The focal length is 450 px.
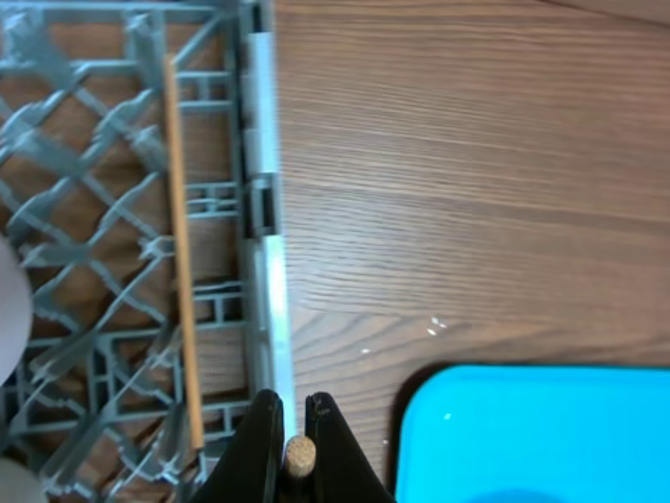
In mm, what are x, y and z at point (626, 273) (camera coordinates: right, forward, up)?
(238, 393, -18)

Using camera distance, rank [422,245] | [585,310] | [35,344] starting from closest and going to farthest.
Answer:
[35,344] → [422,245] → [585,310]

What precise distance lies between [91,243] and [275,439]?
256 mm

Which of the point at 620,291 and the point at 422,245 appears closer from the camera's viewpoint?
the point at 422,245

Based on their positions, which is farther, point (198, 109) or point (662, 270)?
point (662, 270)

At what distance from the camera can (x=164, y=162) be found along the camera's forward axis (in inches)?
11.41

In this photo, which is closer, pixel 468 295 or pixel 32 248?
pixel 32 248

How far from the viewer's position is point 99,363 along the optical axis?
0.916 feet

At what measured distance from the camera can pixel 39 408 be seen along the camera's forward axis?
0.268 metres

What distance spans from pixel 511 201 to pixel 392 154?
0.338ft

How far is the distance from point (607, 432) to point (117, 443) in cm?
37.6

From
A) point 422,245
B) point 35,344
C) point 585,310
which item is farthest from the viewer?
point 585,310

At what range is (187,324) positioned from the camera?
0.269 meters

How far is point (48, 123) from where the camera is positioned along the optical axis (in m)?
0.277

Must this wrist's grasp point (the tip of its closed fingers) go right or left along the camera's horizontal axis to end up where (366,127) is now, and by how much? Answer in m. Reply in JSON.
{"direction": "right", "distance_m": 0.032}

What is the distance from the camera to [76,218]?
0.281 metres

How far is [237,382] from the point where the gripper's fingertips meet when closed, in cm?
22.8

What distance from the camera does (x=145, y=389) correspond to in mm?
281

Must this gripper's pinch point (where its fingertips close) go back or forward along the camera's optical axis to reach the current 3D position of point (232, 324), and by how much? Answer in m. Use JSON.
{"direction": "forward", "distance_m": 0.204}

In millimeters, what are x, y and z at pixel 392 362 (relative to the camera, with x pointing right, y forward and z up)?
(42, 340, -82)

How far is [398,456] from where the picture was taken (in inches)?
12.88

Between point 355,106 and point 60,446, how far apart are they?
0.981 feet

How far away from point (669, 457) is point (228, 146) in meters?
0.438

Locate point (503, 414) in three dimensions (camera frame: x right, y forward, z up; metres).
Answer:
(0.128, 0.360, -0.125)

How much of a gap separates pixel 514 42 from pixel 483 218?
0.460ft

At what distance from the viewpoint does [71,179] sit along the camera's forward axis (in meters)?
0.278

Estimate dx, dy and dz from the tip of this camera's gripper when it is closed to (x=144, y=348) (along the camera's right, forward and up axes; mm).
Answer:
(-116, 193, -30)
